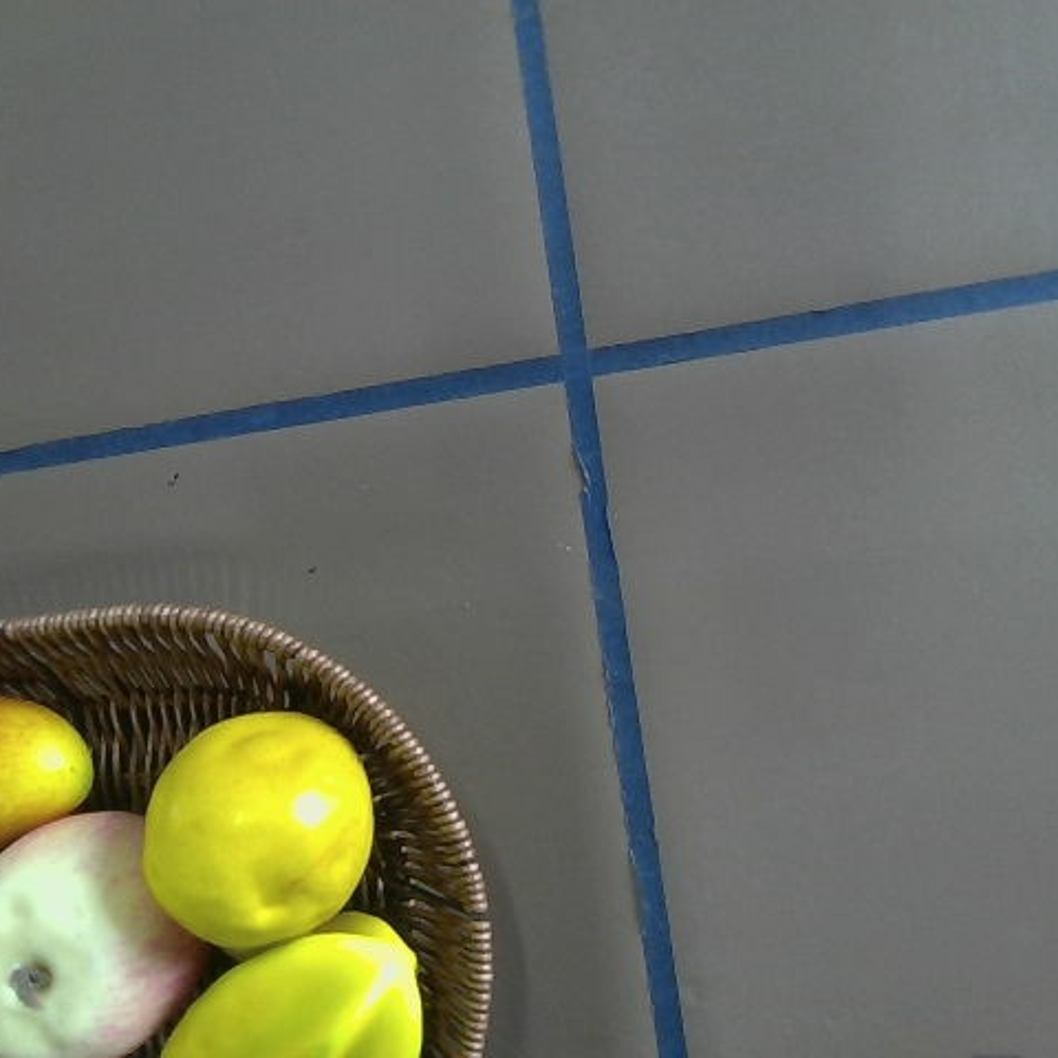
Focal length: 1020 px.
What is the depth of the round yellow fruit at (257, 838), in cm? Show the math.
Actual span ≈ 7.2 cm
Edges: (257, 713), (257, 946)
Span in pixels = 946 - 713 = 233 px
Depth = focal length * actual span / span in pixels = 1020 * 7.2 / 233 = 31.5 cm
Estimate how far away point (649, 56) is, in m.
0.36
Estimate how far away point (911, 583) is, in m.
0.35
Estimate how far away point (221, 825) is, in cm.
30.2
